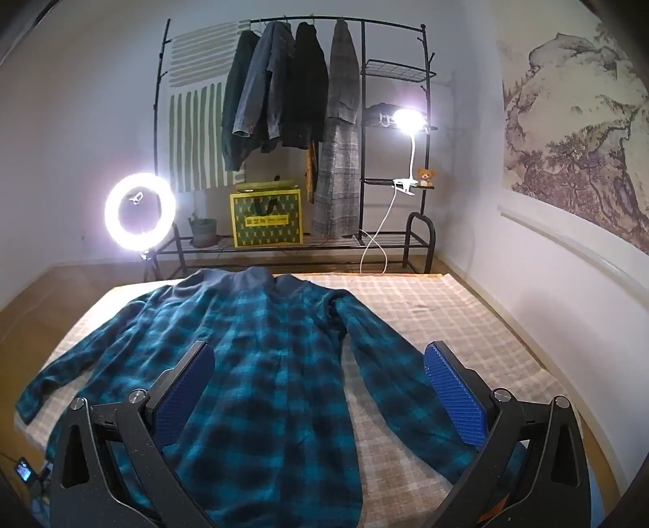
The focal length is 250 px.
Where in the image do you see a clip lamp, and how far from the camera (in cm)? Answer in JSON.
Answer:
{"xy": [408, 118], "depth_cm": 72.4}

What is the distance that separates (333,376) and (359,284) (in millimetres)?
328

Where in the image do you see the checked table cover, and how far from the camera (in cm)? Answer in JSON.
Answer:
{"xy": [467, 317], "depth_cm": 48.2}

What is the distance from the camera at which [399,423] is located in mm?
251

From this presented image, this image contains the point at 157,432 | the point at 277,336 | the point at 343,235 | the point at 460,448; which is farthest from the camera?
the point at 343,235

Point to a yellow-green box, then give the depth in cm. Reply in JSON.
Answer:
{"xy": [267, 219], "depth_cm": 100.4}

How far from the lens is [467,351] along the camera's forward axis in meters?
0.382

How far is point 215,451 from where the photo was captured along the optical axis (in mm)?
203

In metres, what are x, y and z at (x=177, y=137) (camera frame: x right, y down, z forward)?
(-0.647, -0.592, 0.864)

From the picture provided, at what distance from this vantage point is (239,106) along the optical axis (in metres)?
0.671

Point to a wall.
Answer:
[548,264]

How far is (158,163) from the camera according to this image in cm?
92.8

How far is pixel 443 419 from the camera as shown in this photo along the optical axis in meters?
0.241

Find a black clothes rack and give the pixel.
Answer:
(362, 149)

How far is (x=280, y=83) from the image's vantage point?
664 mm

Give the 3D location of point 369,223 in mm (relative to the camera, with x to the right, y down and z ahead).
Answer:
(291, -273, 1478)

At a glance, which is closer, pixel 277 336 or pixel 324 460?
pixel 324 460

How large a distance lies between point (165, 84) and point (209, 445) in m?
1.330

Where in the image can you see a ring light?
(140,209)

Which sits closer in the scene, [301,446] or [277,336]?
[301,446]

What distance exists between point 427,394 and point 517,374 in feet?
0.682

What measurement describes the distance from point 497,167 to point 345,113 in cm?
74.7

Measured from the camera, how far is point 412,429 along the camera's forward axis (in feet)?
0.784
